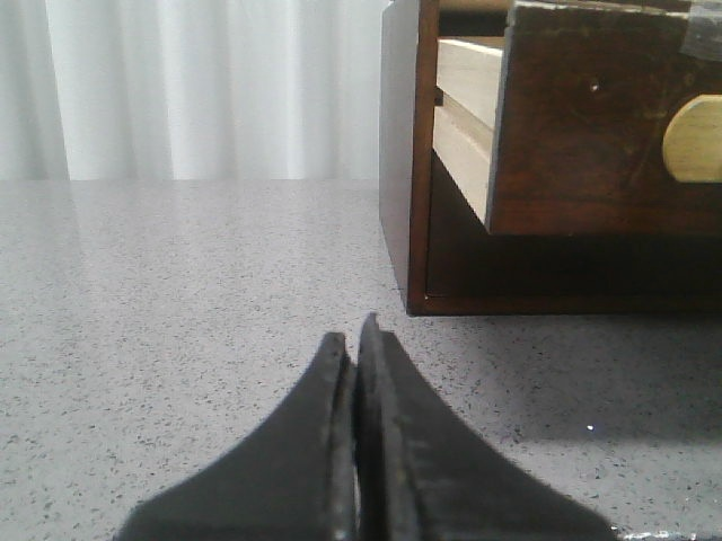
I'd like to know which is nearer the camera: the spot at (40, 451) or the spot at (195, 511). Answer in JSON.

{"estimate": "spot at (195, 511)"}

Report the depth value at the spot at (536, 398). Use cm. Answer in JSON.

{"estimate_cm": 29.2}

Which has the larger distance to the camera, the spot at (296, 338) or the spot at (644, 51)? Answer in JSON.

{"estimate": "spot at (296, 338)"}

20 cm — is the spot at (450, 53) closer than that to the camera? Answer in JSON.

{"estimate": false}

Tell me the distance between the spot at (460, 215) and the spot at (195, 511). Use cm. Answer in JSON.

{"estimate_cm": 31.4}

